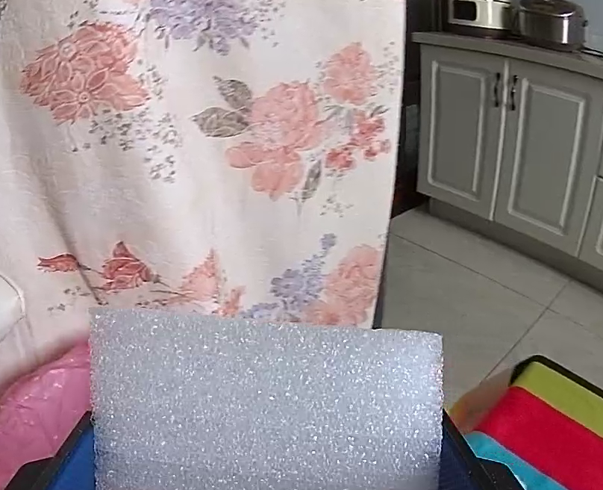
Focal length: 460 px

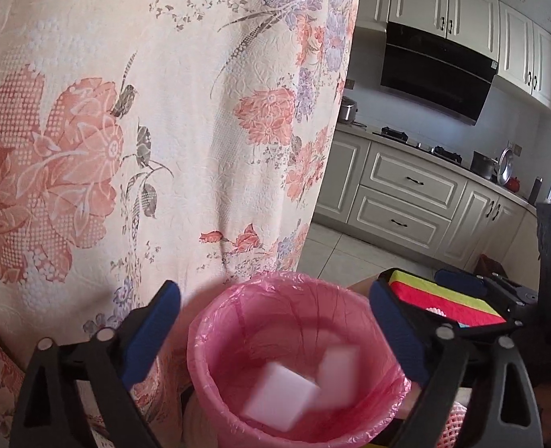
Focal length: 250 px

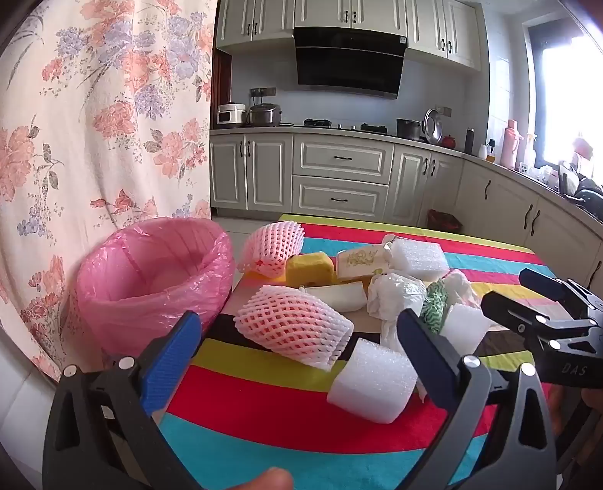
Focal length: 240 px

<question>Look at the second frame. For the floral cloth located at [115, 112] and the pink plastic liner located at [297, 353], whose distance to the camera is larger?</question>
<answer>The pink plastic liner.</answer>
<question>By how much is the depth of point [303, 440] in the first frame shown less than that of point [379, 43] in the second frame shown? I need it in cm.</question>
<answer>145.1 cm.</answer>
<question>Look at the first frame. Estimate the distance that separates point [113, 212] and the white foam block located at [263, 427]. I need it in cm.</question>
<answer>26.8 cm.</answer>
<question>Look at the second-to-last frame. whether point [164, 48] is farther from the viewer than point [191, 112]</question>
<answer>No.</answer>
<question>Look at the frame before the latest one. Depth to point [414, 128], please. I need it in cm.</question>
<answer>174.6 cm.</answer>
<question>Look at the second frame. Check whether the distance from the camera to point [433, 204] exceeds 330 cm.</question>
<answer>No.</answer>
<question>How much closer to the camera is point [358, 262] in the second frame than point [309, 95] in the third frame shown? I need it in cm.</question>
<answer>29.0 cm.</answer>
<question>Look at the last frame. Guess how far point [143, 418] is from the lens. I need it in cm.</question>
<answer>4.0 cm.</answer>
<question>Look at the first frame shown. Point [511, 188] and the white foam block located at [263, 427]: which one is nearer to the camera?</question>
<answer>The white foam block located at [263, 427].</answer>
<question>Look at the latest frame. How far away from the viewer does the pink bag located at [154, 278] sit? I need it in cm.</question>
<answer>40.5 cm.</answer>
